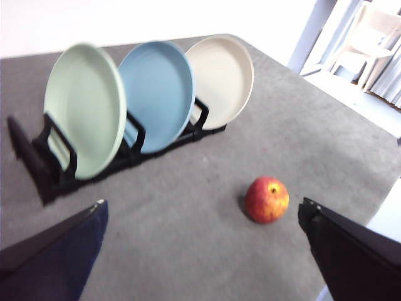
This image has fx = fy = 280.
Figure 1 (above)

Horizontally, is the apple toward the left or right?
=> right
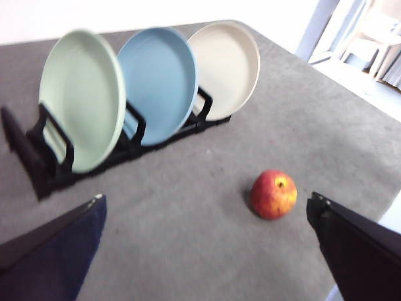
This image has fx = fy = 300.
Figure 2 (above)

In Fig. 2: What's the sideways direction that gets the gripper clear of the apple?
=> left
